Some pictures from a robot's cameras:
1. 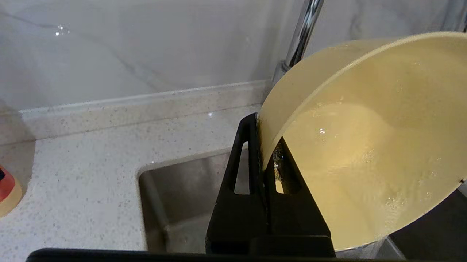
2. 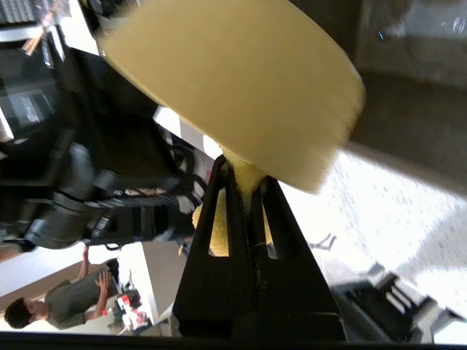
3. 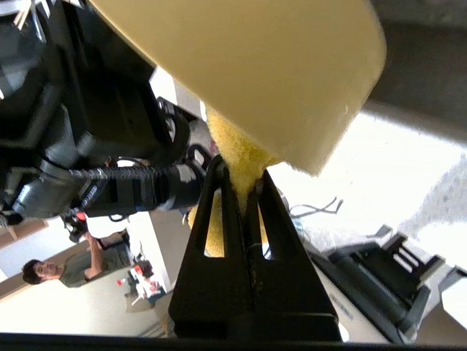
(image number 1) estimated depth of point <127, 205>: 12.0 inches.
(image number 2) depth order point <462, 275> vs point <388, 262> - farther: Point <388, 262>.
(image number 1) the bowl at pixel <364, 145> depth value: 6.5 inches.
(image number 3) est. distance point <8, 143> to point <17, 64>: 44.6 inches.
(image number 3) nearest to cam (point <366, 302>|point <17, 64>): Point <366, 302>.
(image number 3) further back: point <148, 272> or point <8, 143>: Point <148, 272>.
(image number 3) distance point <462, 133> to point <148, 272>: 68.8 inches.
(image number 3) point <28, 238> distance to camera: 184.3 inches.
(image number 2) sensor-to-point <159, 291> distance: 62.3 inches.
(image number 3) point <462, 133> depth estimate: 8.8 inches.
